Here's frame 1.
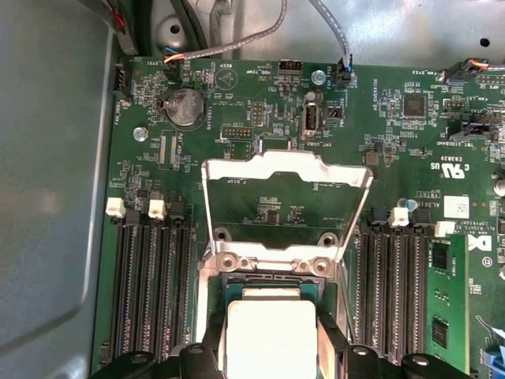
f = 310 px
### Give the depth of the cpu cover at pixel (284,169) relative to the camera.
11.1 centimetres.

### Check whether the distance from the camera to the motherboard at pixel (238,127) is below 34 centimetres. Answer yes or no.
Yes.

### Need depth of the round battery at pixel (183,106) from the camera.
16.2 centimetres.

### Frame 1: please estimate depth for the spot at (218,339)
11.9 centimetres.

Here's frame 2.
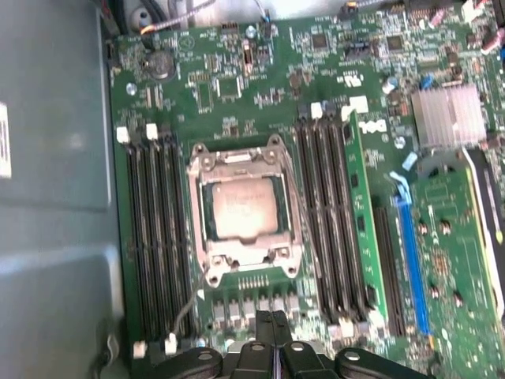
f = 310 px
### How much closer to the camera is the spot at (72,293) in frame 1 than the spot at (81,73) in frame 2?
5.3 centimetres.

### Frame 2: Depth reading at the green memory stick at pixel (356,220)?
21.6 centimetres.

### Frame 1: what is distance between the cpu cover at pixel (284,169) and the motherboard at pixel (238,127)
6.5 centimetres.

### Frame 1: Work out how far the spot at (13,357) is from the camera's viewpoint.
11.0 centimetres.

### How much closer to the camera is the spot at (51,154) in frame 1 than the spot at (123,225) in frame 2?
9.8 centimetres.

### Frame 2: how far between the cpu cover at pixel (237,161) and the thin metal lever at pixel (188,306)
10.7 centimetres.

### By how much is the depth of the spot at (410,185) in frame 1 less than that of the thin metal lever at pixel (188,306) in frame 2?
5.1 centimetres.

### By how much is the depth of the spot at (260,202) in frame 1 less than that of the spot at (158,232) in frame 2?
5.7 centimetres.

